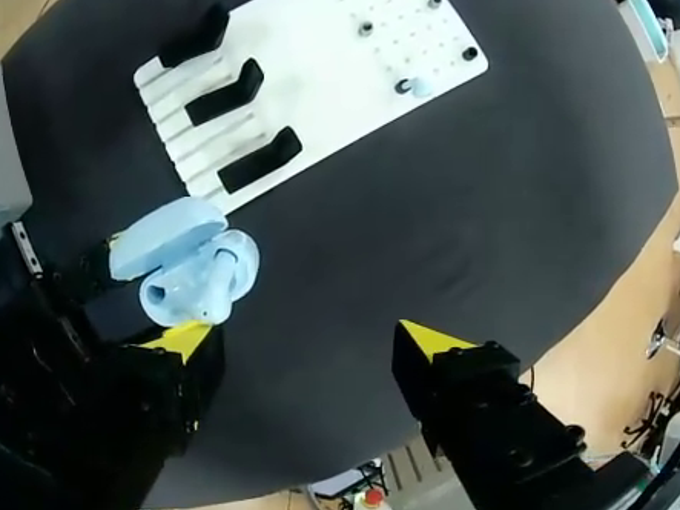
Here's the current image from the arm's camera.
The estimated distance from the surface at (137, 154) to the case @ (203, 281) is 0.211 m.
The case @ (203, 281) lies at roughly 0.106 m from the camera.
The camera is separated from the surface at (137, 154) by 0.238 m.
